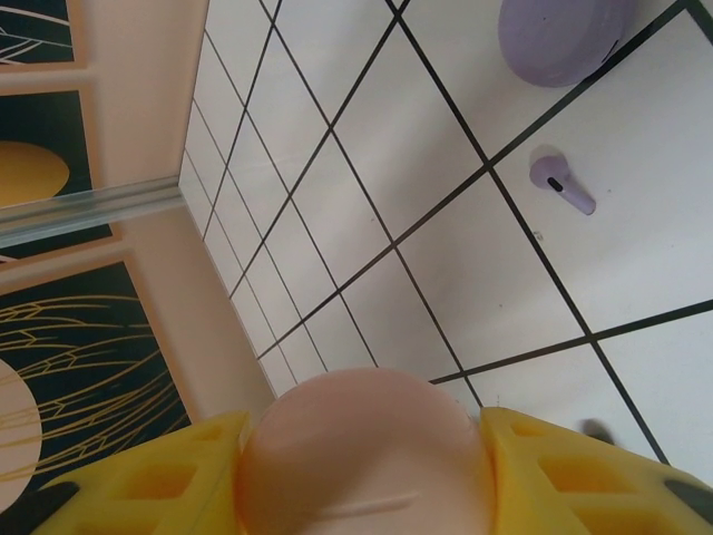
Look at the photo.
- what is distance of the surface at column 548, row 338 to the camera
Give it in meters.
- 0.233 meters
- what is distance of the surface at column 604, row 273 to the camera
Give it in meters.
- 0.198 meters
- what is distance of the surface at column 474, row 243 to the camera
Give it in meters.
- 0.254 meters
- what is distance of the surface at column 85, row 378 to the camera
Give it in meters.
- 0.607 meters
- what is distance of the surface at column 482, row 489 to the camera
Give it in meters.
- 0.075 meters
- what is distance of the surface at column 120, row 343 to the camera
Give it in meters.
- 0.640 meters
